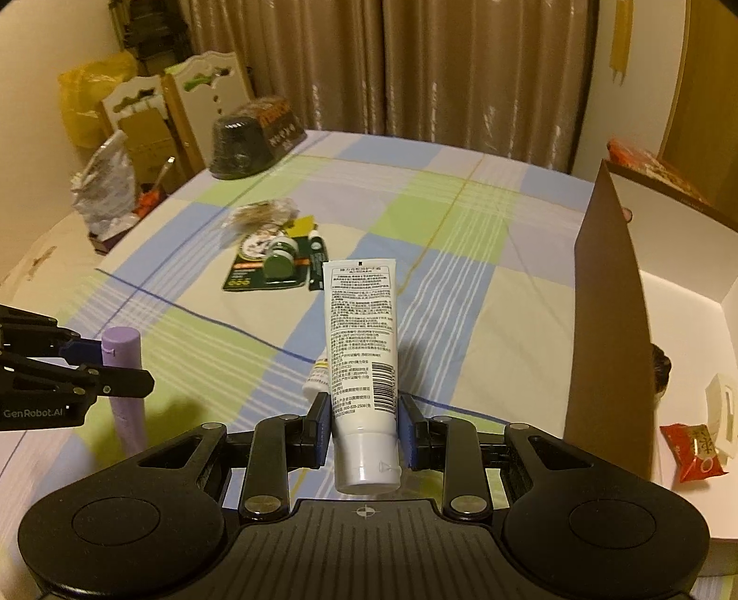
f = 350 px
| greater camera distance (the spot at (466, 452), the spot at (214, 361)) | The spot at (214, 361) |
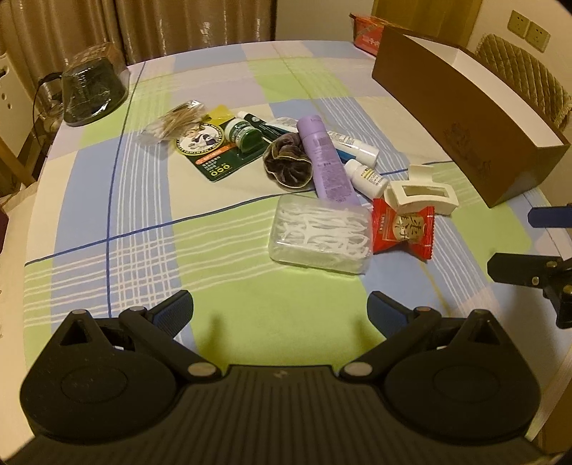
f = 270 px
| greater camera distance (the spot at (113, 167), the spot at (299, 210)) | The spot at (113, 167) |
